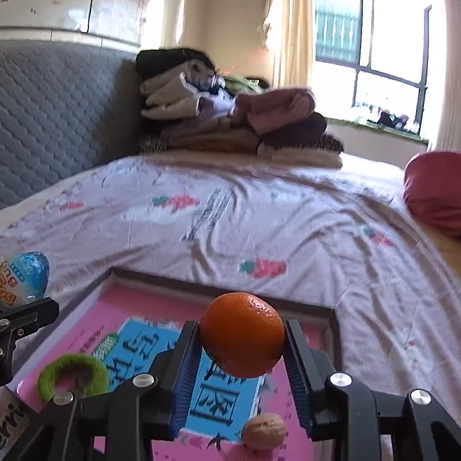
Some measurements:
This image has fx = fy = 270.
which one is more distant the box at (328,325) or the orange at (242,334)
The box, it's more distant.

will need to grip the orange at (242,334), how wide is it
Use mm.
Somewhere near 37 millimetres.

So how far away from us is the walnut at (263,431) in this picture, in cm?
Roughly 17.6 centimetres.

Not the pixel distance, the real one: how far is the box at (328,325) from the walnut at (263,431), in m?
roughly 0.164 metres

